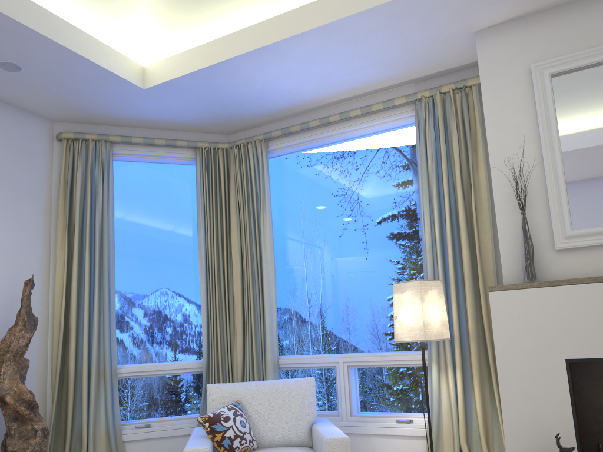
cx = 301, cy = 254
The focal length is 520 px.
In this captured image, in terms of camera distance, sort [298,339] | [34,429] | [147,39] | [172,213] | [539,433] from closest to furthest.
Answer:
[539,433] < [34,429] < [147,39] < [298,339] < [172,213]

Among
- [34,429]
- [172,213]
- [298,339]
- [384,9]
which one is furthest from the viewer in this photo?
[172,213]

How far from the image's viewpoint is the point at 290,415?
115 inches

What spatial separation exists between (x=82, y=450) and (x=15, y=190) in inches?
65.7

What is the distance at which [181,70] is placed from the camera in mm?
3085

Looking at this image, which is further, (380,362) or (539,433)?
(380,362)

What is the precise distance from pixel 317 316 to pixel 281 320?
0.28 metres

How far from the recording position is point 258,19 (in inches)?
117

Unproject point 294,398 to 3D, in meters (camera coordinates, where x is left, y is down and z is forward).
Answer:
(0.04, 0.82, 2.96)

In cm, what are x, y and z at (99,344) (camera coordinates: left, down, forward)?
(132, 59, 341)

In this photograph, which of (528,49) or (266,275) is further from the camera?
(266,275)

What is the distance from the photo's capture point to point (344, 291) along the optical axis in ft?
11.4

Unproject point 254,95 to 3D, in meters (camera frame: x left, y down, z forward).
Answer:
(0.31, -1.02, 3.37)

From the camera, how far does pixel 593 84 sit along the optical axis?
2476 mm

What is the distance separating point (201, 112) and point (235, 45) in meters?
0.76

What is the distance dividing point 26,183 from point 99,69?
940mm

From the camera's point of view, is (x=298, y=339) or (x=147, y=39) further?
(x=298, y=339)

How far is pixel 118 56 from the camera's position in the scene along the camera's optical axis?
10.0 feet

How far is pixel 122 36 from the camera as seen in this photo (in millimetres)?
3130

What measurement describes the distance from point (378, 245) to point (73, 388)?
2.14m

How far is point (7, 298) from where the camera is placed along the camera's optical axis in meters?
3.15

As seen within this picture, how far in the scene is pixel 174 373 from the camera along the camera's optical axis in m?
3.58

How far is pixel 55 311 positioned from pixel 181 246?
36.9 inches
